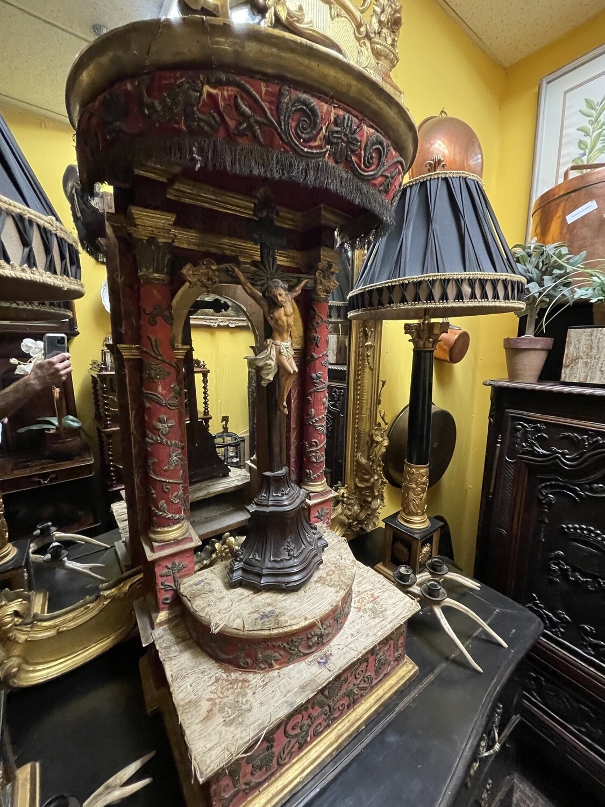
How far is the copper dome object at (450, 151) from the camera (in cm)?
116.3
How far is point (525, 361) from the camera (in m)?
1.078
